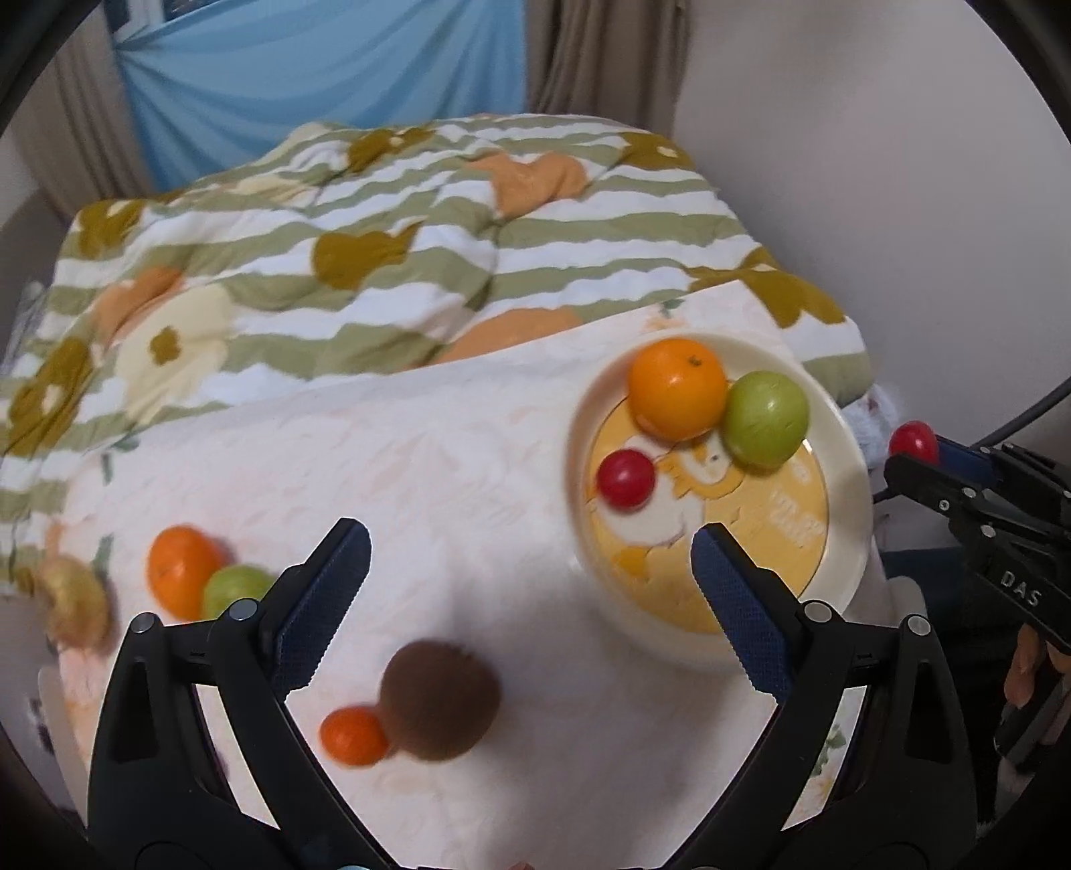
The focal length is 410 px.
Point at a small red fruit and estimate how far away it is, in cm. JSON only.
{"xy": [626, 479], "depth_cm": 19.7}
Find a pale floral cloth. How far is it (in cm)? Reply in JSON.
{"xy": [402, 482], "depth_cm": 22.3}
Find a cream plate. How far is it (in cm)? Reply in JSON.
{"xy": [847, 469], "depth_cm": 20.3}
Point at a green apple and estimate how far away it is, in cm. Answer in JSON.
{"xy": [767, 419], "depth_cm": 19.7}
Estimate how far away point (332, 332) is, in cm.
51.3
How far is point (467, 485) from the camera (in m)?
0.225
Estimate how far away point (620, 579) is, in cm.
19.3
